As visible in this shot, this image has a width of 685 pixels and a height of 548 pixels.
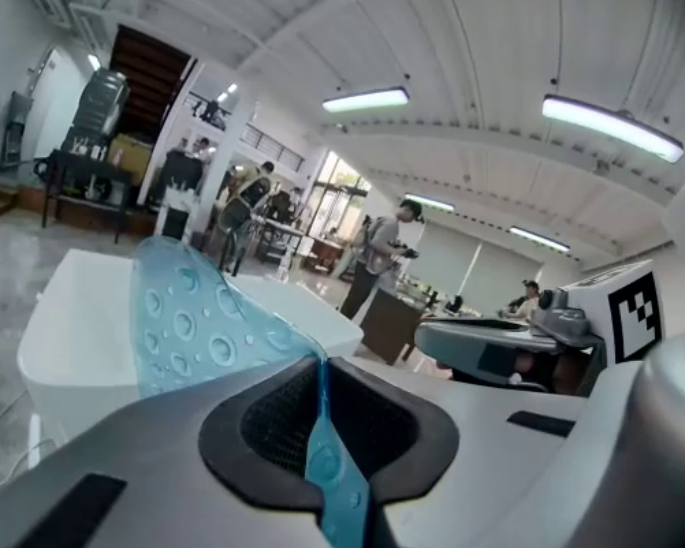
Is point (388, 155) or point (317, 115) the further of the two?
point (388, 155)

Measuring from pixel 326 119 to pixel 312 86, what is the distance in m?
0.886

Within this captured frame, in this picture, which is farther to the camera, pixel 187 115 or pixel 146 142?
pixel 187 115

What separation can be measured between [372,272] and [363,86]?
236.1cm

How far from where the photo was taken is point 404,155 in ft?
11.510

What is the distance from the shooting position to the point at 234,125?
2395 millimetres

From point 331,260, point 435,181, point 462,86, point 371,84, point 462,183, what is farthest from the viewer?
point 331,260

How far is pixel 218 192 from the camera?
265.7 centimetres

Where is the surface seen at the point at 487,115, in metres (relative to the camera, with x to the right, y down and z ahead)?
(1.659, -1.691, 1.699)

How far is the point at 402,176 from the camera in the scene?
175.20 inches

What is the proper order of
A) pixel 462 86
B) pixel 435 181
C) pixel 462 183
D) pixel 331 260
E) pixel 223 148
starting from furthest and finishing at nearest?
pixel 331 260 → pixel 435 181 → pixel 462 183 → pixel 223 148 → pixel 462 86

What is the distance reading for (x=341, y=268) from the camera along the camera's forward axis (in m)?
2.455

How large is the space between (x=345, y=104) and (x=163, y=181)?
9.161 feet

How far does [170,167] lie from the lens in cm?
219.6

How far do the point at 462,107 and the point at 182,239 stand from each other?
12.458 feet

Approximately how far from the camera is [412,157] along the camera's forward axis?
349.0cm

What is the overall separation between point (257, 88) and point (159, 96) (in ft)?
6.363

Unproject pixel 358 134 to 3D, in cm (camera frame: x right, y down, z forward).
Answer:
(31.2, -225.4, 295.7)

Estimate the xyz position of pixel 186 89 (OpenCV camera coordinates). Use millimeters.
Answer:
(-2322, -2817, 1926)

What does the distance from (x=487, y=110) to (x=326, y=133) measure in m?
2.732

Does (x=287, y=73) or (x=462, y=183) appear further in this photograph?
(x=462, y=183)

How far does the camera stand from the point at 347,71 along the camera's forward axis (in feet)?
6.066

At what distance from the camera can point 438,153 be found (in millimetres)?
2981
